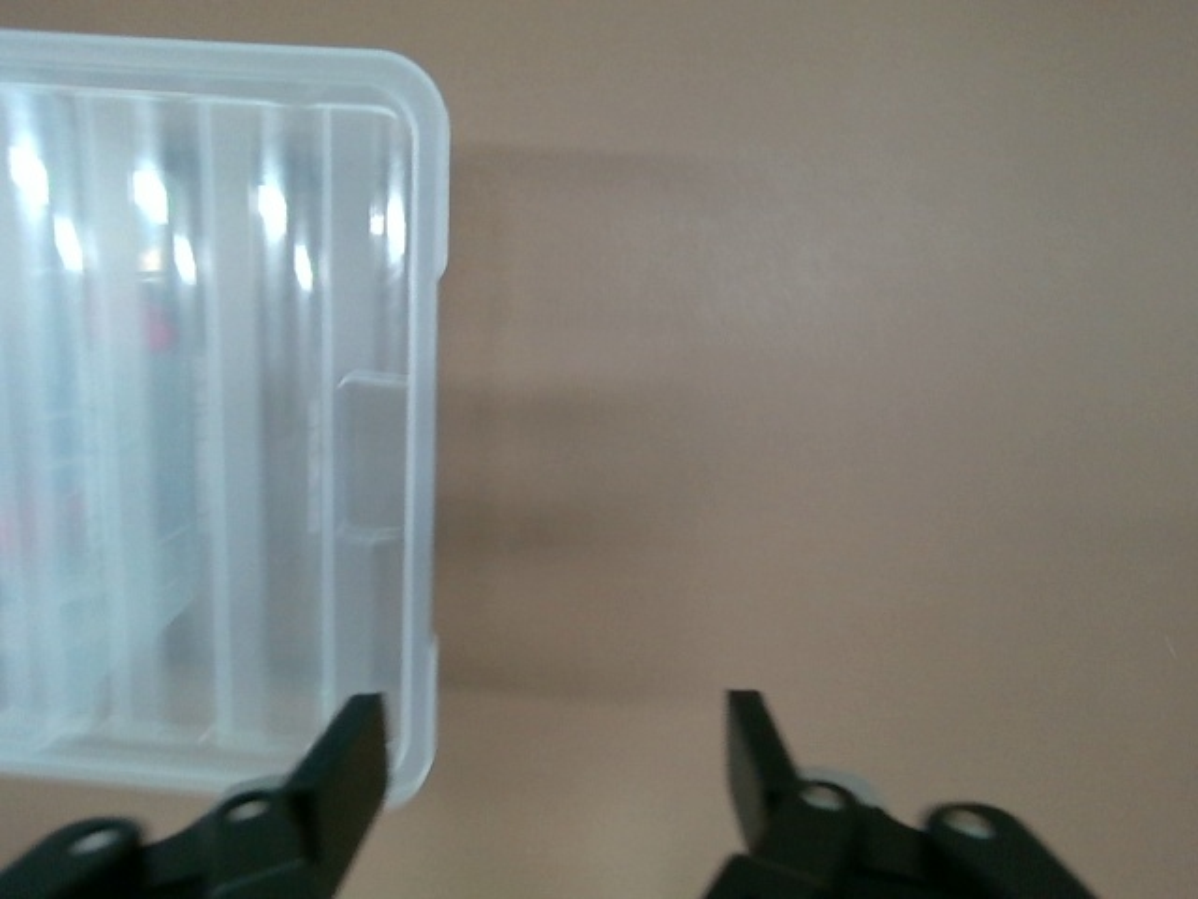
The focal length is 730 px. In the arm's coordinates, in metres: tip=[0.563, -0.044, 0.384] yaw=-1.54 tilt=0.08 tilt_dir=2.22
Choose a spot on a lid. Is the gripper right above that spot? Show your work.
Lid: at (221, 210)
Going straight down, the gripper lands at: (617, 449)
Gap right in the picture ≈ -0.252 m
Gap up in the picture ≈ 0.166 m
Picture right, in the arm's axes = (cos(yaw), sin(yaw)) = (cos(-1.54), sin(-1.54)) = (0.031, -1.000)
Picture up, in the arm's axes = (-sin(yaw), cos(yaw)) = (1.000, 0.031)
Move = gap right × picture right + gap up × picture up = -0.252 × (0.031, -1.000) + 0.166 × (1.000, 0.031) = (0.158, 0.257) m
Target = tip + move = (0.563, -0.044) + (0.158, 0.257) = (0.721, 0.213) m
Distance to move = √(0.158² + 0.257²) = 0.302 m
Lined up (within 0.02 m)? 0.302 ≥ 0.02, so no
